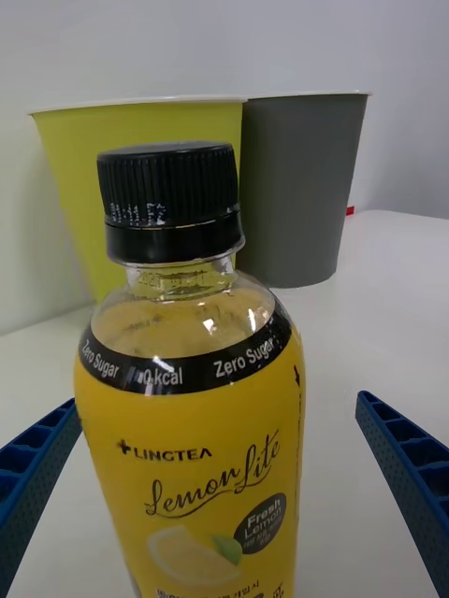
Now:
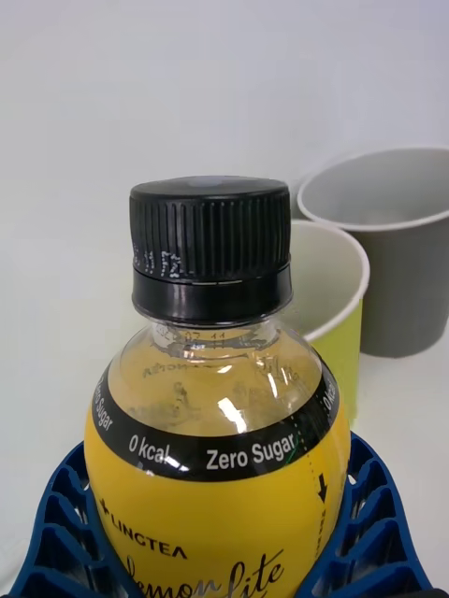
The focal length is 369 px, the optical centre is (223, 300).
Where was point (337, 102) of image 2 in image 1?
[258, 44]
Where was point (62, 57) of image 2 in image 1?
out of view
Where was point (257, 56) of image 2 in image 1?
out of view
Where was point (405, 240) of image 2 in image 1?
[292, 114]
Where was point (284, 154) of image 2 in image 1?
[202, 63]
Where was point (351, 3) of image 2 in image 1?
out of view
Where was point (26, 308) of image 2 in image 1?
out of view
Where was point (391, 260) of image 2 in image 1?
[280, 141]
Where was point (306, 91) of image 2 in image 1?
[231, 16]
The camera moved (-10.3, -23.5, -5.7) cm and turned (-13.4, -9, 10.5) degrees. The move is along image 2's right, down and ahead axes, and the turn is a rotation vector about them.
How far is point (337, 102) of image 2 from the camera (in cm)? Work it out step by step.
In image 1: (258, 44)
Lens distortion: small
Corrected for the turn = (258, 44) rotated by (13.4, 9, -10.5) degrees = (264, -128)
Disparity in y = -128 - 102 = -230 px
Pixels from centre = -128 - 300 = -428 px
Depth = (focal length * move down - pixels from centre * move ahead) / disparity = (369 * (-23.5) - (-428) * (-5.7)) / (-230) = (-8671.5 - 2439.6) / (-230) = -11111.1 / (-230) = 48.3 cm
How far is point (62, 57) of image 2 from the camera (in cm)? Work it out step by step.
In image 1: out of view, so can't triangulate
Depth by eye ~ 30.1 cm
